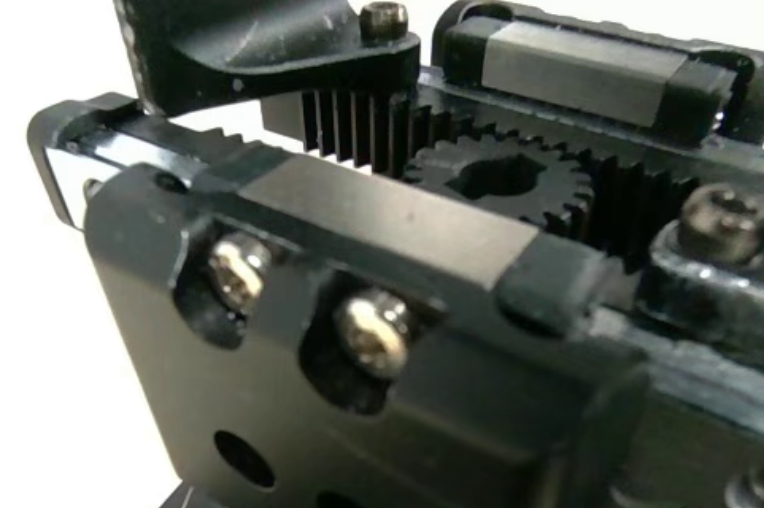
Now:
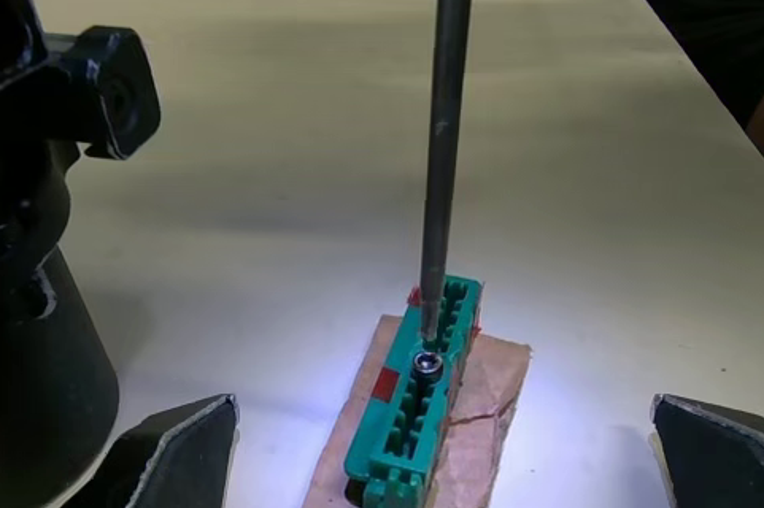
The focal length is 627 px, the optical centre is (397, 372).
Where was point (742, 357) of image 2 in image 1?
out of view
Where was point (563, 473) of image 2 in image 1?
out of view
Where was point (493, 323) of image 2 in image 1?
out of view
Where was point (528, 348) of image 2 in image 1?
out of view
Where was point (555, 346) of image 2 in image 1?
out of view
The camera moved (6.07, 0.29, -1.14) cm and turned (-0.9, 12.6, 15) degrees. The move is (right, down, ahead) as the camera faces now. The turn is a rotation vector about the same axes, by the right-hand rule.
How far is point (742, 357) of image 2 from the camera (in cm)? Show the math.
In image 1: out of view, so can't triangulate
Depth ~ 12.4 cm
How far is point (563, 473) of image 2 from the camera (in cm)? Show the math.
In image 1: out of view, so can't triangulate
Depth ~ 10.6 cm
